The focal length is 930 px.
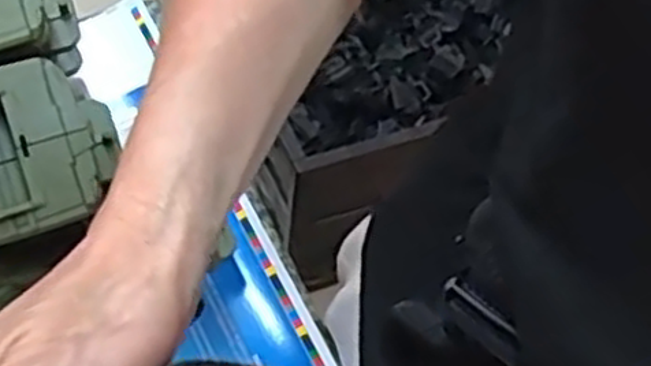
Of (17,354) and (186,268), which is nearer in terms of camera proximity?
(17,354)

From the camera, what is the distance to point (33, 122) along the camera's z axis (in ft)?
1.36

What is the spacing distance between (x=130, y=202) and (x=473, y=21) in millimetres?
1097

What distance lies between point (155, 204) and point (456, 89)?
3.412 ft

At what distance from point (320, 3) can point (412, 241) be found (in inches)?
3.99

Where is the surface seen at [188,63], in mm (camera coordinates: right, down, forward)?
(-43, -37, 287)

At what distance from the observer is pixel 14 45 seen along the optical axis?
44.2 centimetres

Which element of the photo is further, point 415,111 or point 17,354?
point 415,111

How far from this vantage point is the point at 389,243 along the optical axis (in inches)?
15.32

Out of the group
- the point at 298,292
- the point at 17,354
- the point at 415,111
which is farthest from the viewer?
the point at 415,111

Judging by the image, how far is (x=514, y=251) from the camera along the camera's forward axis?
26.1cm

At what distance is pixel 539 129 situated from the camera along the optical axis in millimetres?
240

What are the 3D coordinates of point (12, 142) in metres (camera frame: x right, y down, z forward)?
(-0.148, -0.019, 0.429)

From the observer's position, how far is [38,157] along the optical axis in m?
0.41

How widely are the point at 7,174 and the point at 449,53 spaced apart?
0.92m

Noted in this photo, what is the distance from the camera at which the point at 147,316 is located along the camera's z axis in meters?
0.24

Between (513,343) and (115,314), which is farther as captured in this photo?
(513,343)

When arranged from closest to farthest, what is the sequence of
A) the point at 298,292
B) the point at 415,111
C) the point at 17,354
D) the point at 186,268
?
the point at 17,354, the point at 186,268, the point at 298,292, the point at 415,111

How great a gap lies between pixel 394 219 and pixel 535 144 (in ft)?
0.51

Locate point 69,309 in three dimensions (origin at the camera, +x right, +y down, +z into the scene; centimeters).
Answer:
(-6.5, 3.2, 23.0)

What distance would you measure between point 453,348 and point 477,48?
101.9 cm

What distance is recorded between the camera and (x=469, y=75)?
1263 mm

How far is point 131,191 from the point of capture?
10.41 inches
